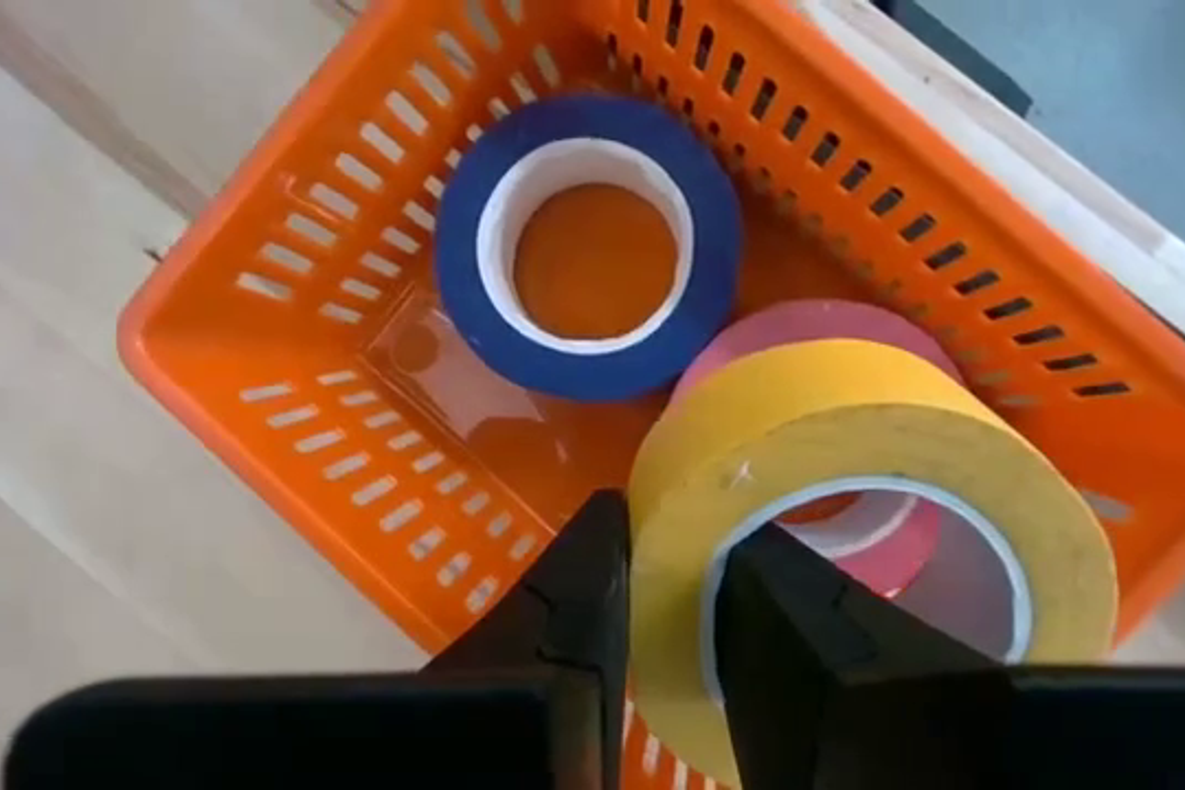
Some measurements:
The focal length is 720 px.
Splitting the image with a vertical line between the blue roll near (573,141) and the pink roll near (876,536), is the pink roll near (876,536) in the left or right part?

Right

For the blue roll near (573,141) to have a larger x coordinate than the pink roll near (876,536), which way must the x-axis increase across the image: left or right?

Left

Scanning this photo from bottom to top, which of the blue roll near (573,141) or the yellow tape roll near (832,415) do you reach last?

The blue roll

